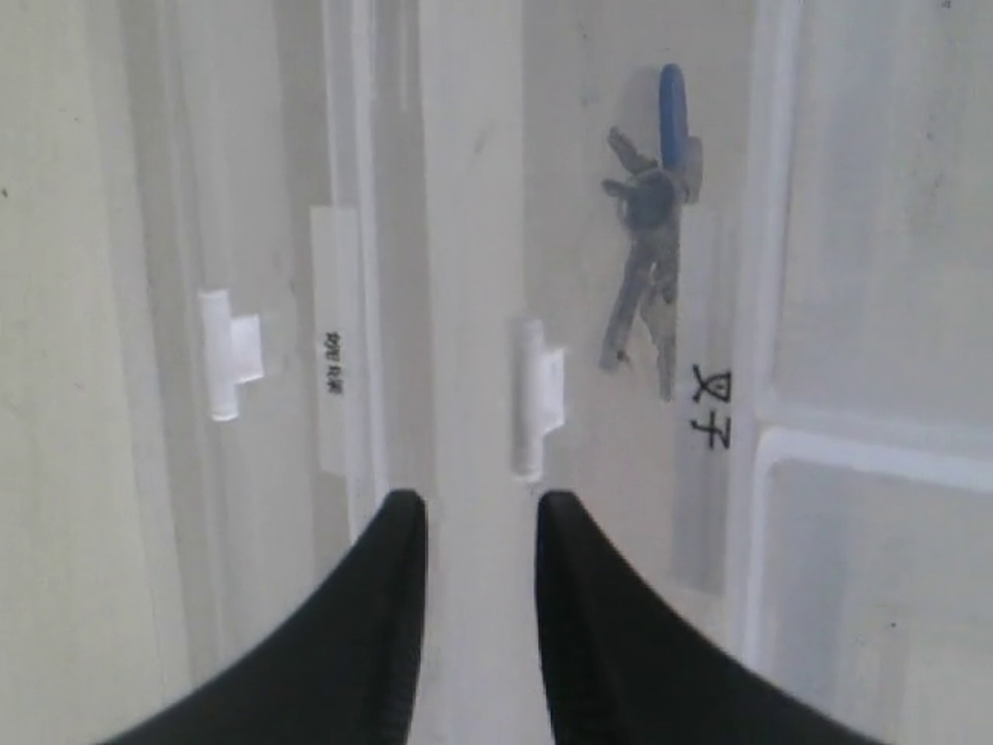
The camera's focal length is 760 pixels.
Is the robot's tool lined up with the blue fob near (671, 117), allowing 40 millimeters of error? no
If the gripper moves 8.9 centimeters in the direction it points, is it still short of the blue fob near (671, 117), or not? no
